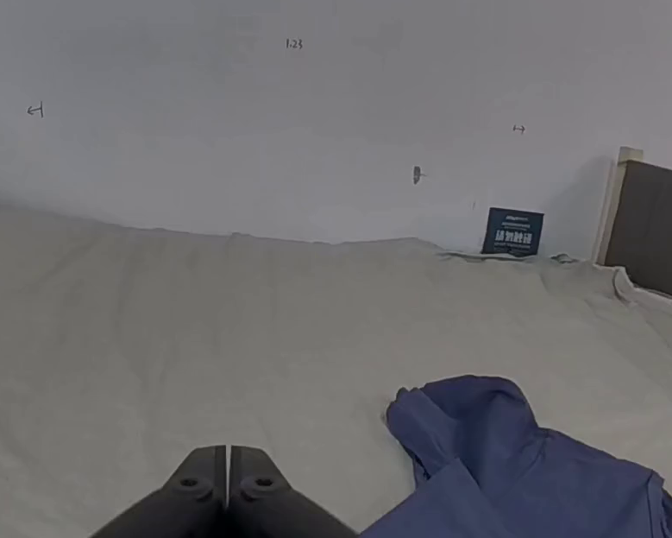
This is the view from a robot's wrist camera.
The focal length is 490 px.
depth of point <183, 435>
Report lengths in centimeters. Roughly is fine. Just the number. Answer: 44
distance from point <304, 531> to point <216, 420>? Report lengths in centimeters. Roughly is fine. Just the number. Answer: 42
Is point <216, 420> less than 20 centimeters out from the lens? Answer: nope
